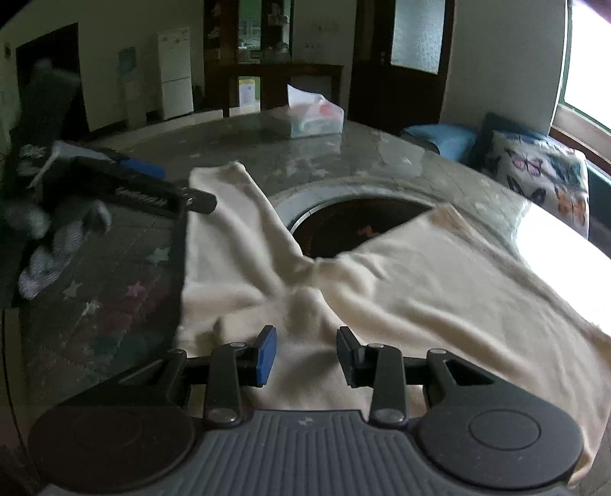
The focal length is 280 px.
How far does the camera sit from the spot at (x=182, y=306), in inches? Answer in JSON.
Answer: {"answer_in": 7.2}
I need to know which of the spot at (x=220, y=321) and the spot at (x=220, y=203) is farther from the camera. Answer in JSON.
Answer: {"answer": "spot at (x=220, y=203)"}
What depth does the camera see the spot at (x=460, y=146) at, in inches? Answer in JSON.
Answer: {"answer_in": 47.3}
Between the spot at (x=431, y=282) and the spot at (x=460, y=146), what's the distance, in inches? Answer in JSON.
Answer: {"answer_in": 53.1}
